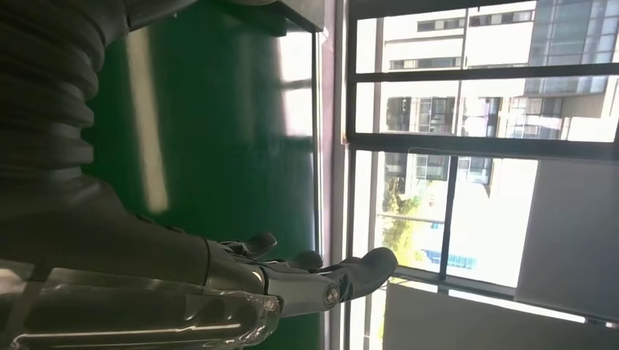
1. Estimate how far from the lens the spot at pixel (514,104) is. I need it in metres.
approximately 2.484 m
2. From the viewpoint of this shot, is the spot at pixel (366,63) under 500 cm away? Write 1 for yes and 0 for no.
1
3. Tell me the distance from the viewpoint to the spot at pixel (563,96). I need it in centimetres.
approximately 233.0 cm
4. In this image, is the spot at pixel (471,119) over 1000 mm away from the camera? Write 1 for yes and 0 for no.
1
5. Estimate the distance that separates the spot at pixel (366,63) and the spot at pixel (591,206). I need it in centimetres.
approximately 206.4 cm
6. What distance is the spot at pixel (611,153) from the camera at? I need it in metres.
approximately 2.128 m
